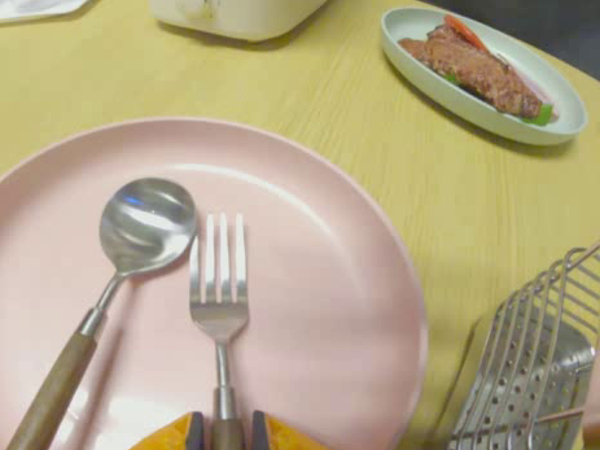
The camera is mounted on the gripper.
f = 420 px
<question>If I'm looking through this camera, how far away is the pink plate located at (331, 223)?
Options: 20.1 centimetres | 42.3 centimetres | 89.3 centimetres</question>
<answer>20.1 centimetres</answer>
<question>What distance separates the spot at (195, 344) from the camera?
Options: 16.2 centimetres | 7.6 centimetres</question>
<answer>16.2 centimetres</answer>
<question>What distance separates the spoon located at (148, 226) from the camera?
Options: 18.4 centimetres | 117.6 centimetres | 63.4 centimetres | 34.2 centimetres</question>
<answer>18.4 centimetres</answer>
